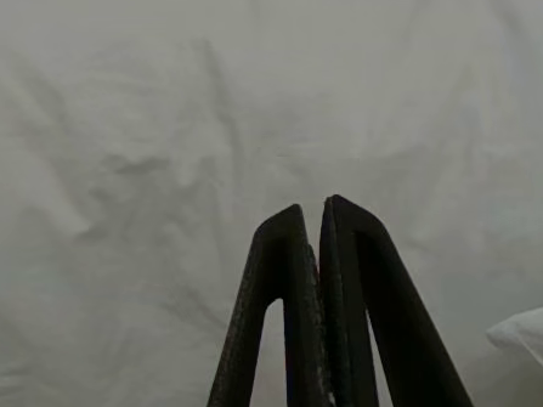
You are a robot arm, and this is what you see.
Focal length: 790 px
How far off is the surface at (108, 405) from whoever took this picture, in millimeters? 493 mm.
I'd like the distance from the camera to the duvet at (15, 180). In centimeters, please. I'd estimate 46.3 cm.
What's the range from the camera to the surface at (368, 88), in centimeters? Roughly 47.7 cm from the viewpoint.
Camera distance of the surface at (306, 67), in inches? Depth: 18.9 in.
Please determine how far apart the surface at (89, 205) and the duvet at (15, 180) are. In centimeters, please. It comes to 4.5 cm.
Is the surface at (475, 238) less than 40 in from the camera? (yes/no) Yes
